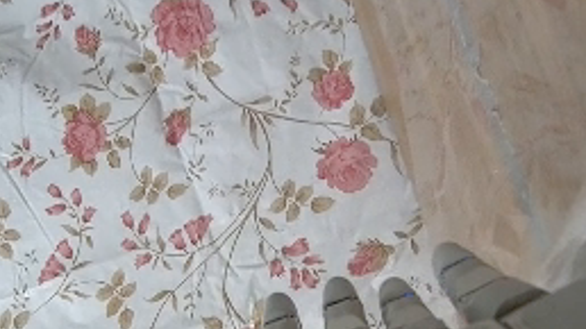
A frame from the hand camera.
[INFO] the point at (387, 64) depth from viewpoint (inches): 20.6
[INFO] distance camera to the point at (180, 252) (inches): 23.0
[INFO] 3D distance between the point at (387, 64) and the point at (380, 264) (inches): 7.4
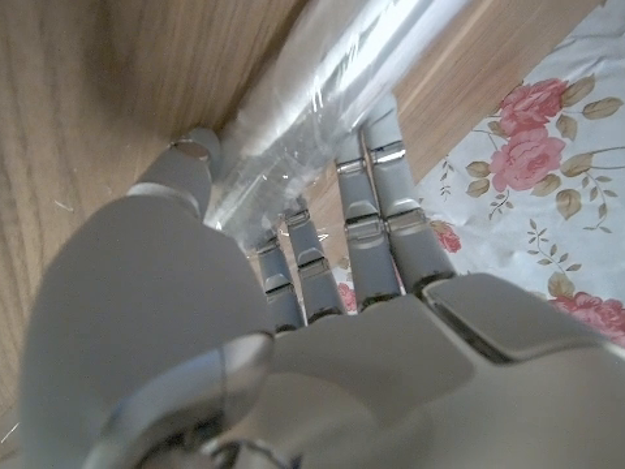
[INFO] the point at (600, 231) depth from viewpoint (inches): 12.2
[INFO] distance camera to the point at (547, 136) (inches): 13.0
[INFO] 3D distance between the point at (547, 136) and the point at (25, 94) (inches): 16.3
